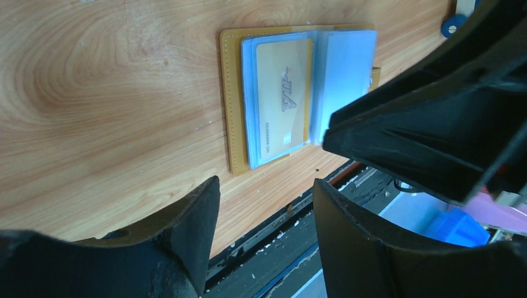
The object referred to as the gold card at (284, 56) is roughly 85mm long.
